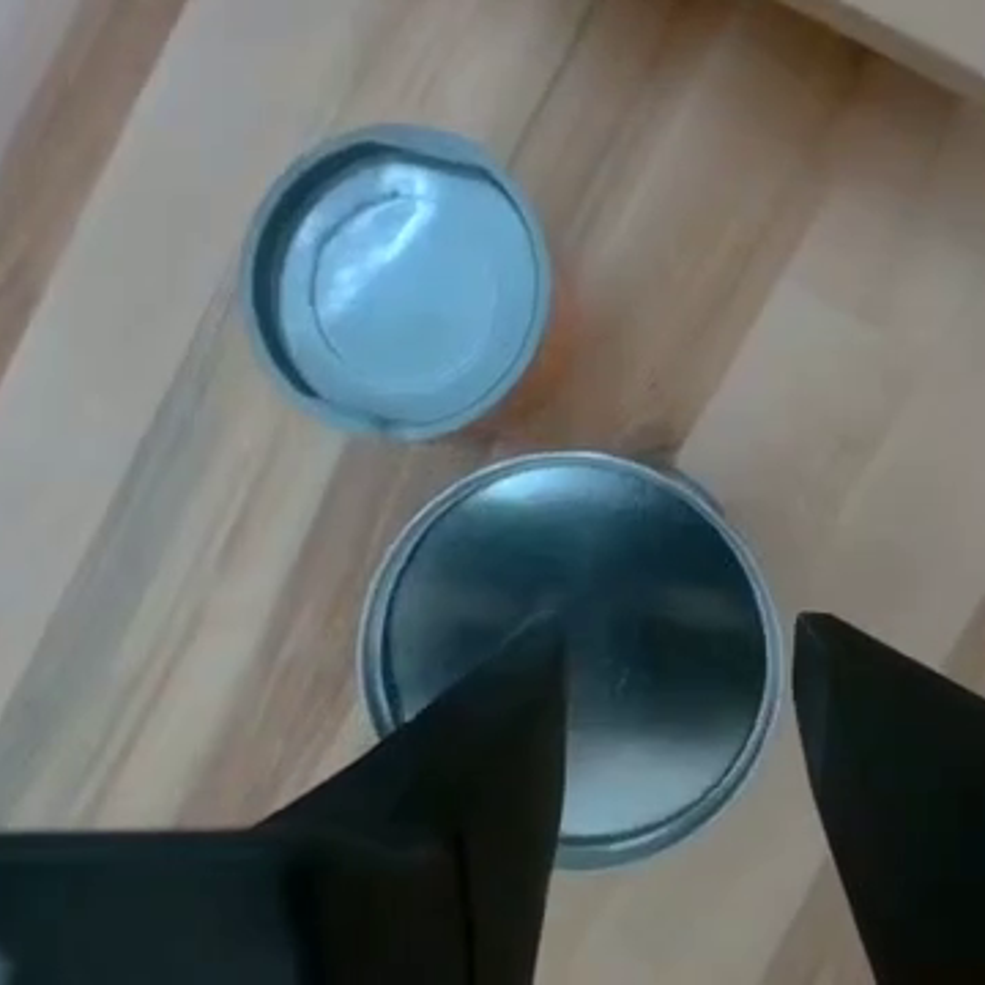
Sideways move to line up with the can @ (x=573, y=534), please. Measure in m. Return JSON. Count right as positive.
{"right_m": -0.015}
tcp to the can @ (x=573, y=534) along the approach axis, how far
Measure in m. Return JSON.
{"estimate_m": 0.067}
